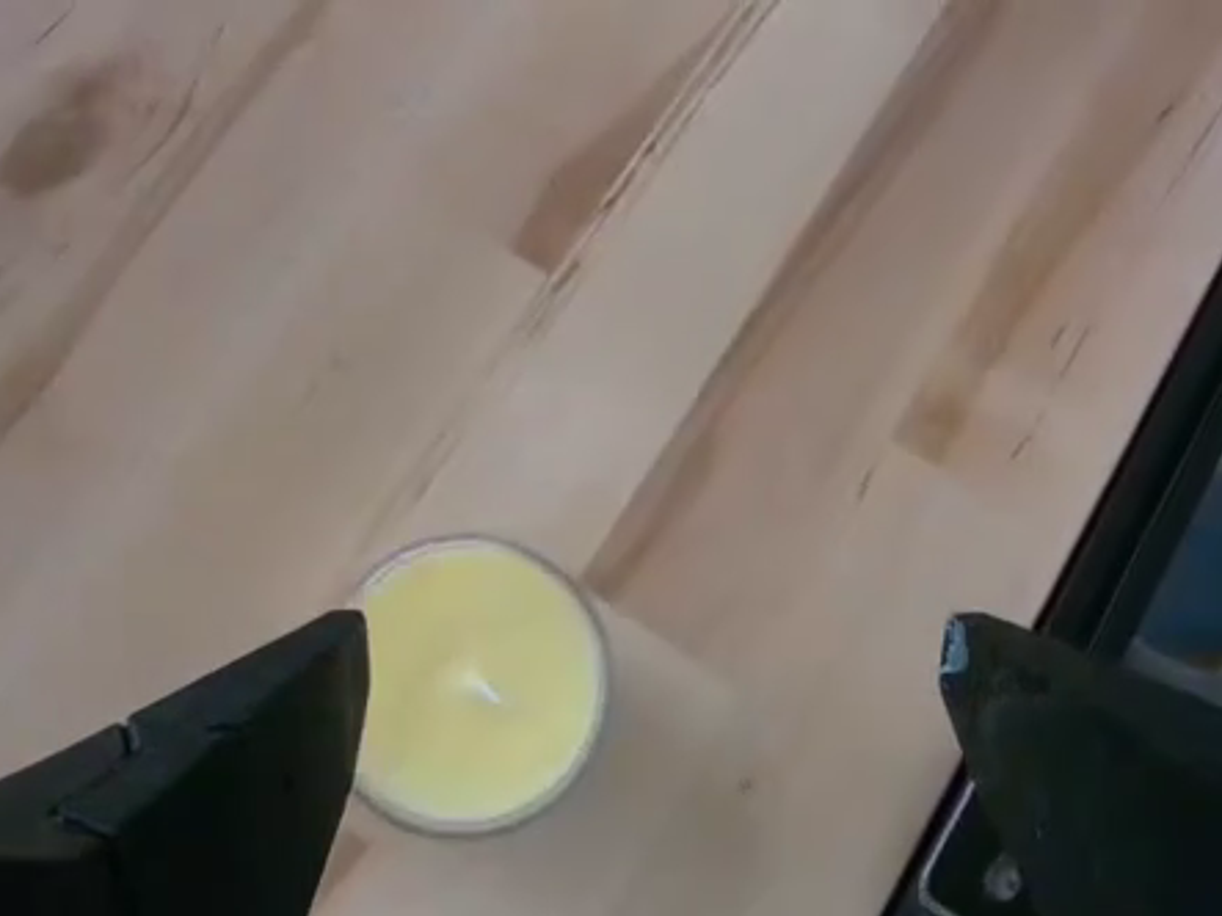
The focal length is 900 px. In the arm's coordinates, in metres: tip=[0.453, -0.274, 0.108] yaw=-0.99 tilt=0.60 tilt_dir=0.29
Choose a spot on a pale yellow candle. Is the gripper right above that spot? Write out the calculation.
Pale yellow candle: pixel (489, 663)
Where the gripper would land: (572, 673)
Gap right in the picture ≈ -0.016 m
Gap up in the picture ≈ 0.002 m
Picture right, in the arm's axes = (cos(yaw), sin(yaw)) = (cos(-0.99), sin(-0.99)) = (0.549, -0.836)
Picture up, in the arm's axes = (-sin(yaw), cos(yaw)) = (0.836, 0.549)
Move = gap right · picture right + gap up · picture up = -0.016 · (0.549, -0.836) + 0.002 · (0.836, 0.549) = (-0.007, 0.014) m
Goal = tip + move = (0.453, -0.274) + (-0.007, 0.014) = (0.446, -0.260) m
Length of the move = √((-0.007)² + 0.014²) = 0.016 m
Lined up (within 0.02 m)? 0.016 < 0.02, so yes
